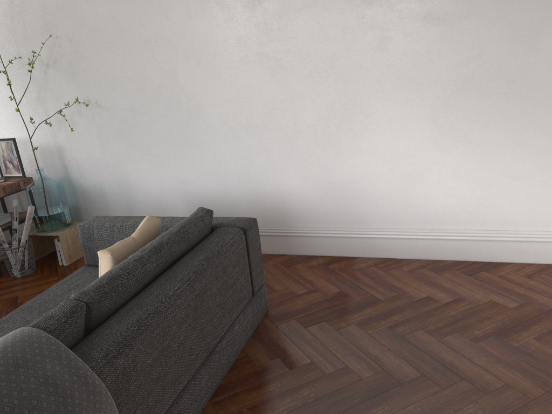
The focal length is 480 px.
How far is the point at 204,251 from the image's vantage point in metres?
2.48

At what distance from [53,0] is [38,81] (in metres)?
0.71

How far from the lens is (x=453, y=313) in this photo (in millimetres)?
2874

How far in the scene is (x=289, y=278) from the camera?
140 inches

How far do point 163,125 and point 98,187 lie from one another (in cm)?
96

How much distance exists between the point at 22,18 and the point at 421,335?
4049mm

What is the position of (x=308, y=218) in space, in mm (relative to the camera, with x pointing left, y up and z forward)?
(-258, -5, 3850)

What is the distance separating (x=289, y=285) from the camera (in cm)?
344

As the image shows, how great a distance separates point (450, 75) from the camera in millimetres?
3175

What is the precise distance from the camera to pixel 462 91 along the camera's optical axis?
318 centimetres

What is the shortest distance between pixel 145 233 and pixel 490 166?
234 cm

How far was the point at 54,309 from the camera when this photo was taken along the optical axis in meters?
1.75

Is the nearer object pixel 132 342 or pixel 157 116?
pixel 132 342

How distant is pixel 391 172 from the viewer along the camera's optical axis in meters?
3.52

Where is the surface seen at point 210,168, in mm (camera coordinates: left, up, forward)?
(546, 404, 3986)

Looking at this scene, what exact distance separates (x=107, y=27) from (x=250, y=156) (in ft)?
5.11

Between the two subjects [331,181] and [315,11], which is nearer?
[315,11]

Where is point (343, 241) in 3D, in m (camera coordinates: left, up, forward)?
(-0.53, -0.19, 3.81)

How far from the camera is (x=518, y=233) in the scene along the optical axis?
3.36 m

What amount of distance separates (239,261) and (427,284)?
136cm

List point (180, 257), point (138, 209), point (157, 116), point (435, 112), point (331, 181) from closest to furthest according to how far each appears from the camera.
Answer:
point (180, 257)
point (435, 112)
point (331, 181)
point (157, 116)
point (138, 209)

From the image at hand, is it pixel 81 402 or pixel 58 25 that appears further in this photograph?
pixel 58 25

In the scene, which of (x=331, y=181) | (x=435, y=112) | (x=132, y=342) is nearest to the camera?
(x=132, y=342)
